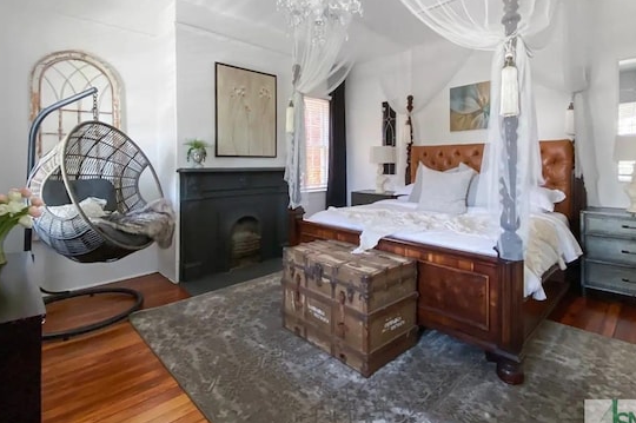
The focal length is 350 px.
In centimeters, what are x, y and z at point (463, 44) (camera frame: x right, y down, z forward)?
(84, -97, 198)

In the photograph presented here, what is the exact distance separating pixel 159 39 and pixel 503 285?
3915mm

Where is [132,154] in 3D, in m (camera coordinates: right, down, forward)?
(-1.74, -0.54, 3.35)

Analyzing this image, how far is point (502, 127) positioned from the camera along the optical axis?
186 centimetres

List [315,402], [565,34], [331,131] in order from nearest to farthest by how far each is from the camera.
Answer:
1. [315,402]
2. [565,34]
3. [331,131]

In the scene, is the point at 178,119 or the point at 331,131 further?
the point at 331,131

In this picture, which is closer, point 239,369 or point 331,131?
point 239,369

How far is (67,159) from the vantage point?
3028 millimetres

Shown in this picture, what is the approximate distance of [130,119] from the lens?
367 cm

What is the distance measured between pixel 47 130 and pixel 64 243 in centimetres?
135

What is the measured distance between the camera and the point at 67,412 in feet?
5.74

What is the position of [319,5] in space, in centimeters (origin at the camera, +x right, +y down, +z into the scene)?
(1, -145, 242)

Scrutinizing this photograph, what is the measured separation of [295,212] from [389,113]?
2.47 meters

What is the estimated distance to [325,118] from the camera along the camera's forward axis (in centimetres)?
517

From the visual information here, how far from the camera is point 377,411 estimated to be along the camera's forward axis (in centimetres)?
169

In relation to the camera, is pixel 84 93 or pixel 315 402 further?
pixel 84 93

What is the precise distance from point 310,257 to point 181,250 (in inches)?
73.9

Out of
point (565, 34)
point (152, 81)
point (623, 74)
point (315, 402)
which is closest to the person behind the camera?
point (315, 402)

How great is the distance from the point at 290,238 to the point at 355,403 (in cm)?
166

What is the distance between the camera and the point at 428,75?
3698 millimetres

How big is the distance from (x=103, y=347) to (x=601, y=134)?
4391mm

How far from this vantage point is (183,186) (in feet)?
11.7

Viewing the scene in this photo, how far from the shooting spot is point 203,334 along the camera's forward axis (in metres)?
2.49
